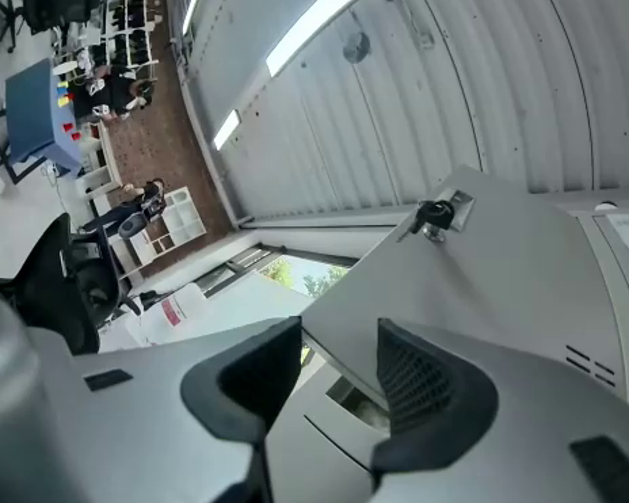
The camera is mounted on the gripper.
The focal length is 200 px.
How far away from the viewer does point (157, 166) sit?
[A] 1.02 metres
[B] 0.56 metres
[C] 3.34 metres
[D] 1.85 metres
C
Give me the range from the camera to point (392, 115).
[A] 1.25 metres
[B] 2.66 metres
A
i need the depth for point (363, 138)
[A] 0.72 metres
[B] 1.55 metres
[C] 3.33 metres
B
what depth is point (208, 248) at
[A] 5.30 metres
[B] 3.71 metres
B
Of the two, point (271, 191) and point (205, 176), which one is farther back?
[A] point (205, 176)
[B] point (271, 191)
A
